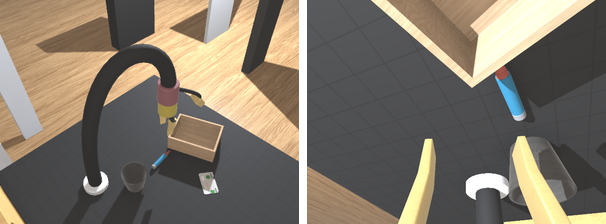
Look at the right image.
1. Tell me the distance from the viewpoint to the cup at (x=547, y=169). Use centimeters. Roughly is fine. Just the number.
27
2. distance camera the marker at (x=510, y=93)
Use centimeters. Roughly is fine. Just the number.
24
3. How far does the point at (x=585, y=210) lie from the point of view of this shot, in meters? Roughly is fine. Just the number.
0.53
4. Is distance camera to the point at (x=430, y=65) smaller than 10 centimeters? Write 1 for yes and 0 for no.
0
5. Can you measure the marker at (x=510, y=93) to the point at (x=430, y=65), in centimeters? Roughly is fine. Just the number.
10
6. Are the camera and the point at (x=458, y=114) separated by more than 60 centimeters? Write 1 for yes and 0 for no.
0
